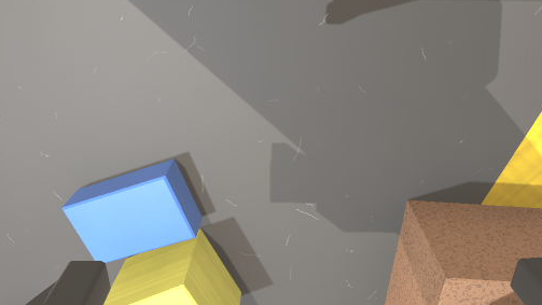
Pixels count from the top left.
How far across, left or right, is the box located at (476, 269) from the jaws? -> 8.7 centimeters to the right
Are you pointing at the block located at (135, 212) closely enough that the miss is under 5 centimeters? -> no
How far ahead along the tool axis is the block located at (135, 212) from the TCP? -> ~13.4 centimeters
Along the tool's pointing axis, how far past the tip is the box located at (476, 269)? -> ~8.6 centimeters
